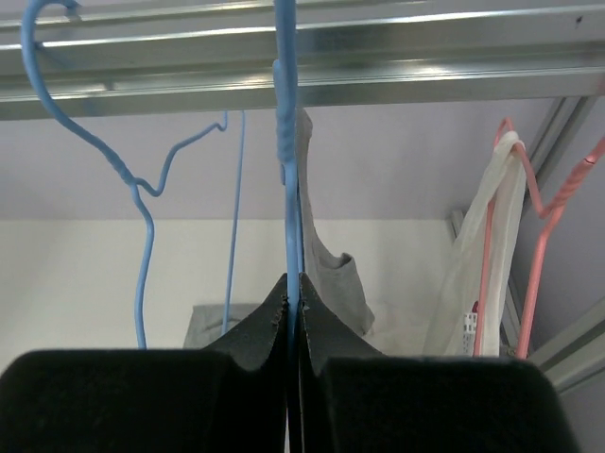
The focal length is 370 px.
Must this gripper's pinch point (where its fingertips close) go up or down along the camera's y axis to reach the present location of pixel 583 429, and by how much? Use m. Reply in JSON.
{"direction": "down", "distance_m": 0.199}

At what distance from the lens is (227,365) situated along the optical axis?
39mm

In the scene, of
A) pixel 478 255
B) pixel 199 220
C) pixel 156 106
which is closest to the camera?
pixel 156 106

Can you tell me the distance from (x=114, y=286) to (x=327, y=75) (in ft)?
2.150

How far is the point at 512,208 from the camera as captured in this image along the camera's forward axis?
0.963ft

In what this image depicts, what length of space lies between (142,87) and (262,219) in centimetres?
59.1

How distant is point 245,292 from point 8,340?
40.7 cm

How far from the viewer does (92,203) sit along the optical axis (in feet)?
2.364

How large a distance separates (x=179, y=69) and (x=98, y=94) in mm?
33

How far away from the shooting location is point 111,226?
0.751 m

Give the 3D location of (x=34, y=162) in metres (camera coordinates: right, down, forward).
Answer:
(-0.467, -0.117, 0.637)

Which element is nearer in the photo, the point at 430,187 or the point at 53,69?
the point at 53,69

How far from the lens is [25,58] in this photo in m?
0.120

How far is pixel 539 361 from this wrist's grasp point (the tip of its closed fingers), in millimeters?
374

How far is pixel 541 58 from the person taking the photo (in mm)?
123

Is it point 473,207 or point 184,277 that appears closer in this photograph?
point 473,207

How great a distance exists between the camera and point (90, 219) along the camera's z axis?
0.765m

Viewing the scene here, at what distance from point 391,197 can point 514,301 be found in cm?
25.7

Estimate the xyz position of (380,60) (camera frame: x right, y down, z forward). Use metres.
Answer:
(0.027, -0.058, 0.126)

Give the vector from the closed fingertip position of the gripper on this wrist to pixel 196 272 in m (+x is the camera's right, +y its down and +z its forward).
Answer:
(-0.188, 0.057, 0.517)

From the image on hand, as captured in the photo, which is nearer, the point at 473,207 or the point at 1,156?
the point at 473,207

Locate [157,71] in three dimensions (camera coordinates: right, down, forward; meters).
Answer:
(-0.053, -0.058, 0.134)

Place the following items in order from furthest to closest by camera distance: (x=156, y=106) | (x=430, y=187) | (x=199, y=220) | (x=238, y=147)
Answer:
1. (x=199, y=220)
2. (x=430, y=187)
3. (x=238, y=147)
4. (x=156, y=106)

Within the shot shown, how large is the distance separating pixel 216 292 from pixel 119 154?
28.2cm

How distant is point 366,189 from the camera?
2.105ft

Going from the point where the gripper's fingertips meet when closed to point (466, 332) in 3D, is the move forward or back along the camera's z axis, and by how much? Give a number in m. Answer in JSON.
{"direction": "forward", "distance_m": 0.129}

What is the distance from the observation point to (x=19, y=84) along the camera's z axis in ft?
0.470
